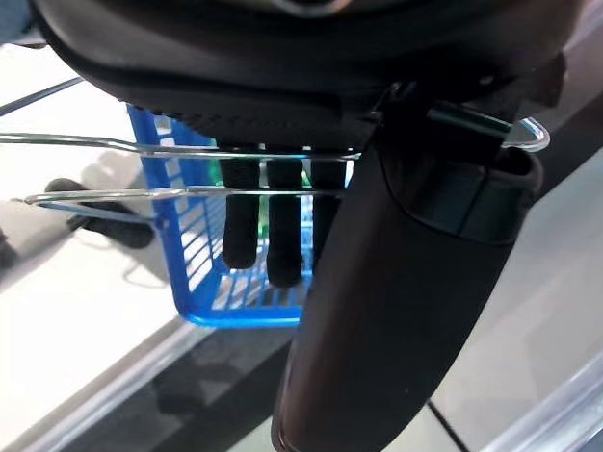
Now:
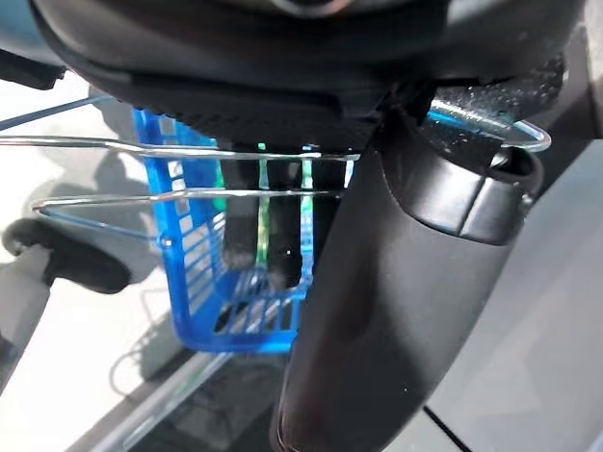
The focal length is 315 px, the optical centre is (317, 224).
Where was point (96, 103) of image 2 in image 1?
hidden
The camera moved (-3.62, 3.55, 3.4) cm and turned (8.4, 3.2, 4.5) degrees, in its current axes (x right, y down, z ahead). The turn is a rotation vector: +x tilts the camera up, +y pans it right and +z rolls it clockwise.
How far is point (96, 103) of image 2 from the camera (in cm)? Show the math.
Match in image 1: hidden, so can't triangulate
Depth by eye ≈ 50.4 cm
